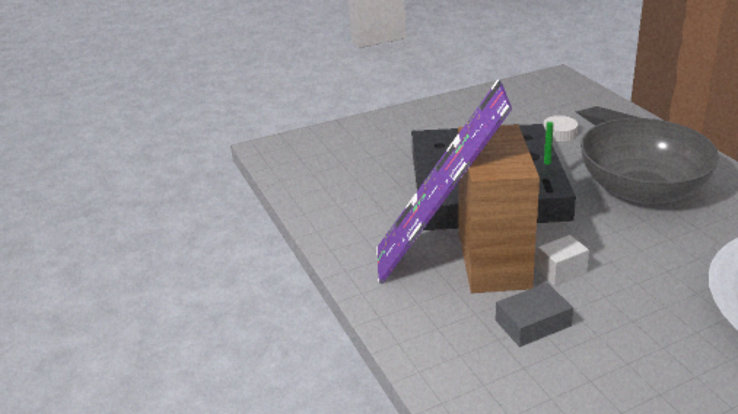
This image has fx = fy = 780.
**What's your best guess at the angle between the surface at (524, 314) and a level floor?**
0°.

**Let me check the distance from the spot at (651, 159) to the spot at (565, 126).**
139 millimeters.

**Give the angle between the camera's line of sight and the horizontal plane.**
33°.

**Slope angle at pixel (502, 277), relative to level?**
90°.

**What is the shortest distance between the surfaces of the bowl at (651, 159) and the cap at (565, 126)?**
73 millimeters.

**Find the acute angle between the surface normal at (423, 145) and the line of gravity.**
0°.

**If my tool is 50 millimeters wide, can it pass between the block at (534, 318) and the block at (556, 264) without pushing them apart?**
No.

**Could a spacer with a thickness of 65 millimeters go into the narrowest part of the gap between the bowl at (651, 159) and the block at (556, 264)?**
Yes.

